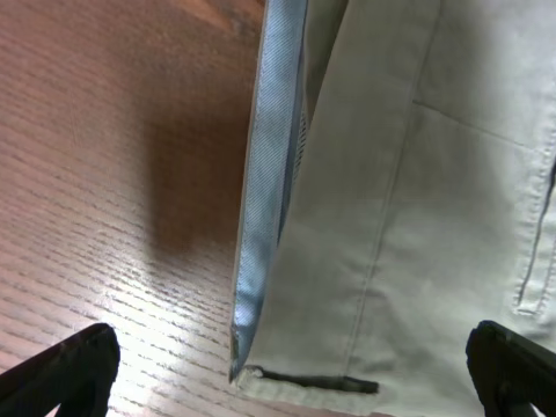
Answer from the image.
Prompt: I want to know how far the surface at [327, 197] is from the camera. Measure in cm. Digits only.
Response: 16.2

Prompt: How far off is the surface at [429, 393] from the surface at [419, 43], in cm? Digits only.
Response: 15.9

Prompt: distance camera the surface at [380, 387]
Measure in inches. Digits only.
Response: 6.7

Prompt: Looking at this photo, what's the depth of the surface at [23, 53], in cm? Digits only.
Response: 14.4

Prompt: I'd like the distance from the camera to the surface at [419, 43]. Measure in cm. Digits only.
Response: 15.9

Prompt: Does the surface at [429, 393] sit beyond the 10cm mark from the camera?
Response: yep

